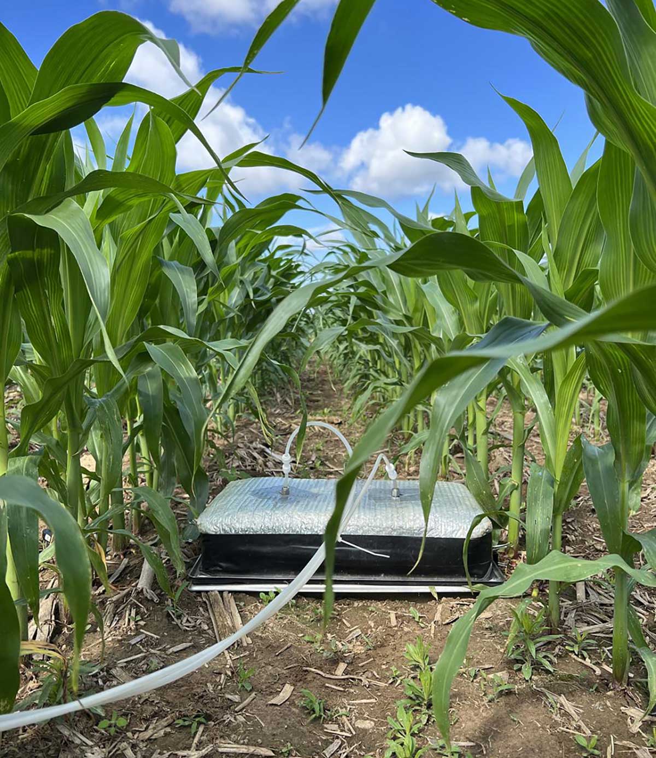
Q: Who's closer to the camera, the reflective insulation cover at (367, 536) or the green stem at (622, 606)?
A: green stem
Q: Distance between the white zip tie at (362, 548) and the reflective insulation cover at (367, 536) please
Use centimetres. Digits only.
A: 2.4
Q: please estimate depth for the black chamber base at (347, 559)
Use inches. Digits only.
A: 53.7
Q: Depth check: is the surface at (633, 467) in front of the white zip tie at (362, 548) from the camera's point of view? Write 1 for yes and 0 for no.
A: 1
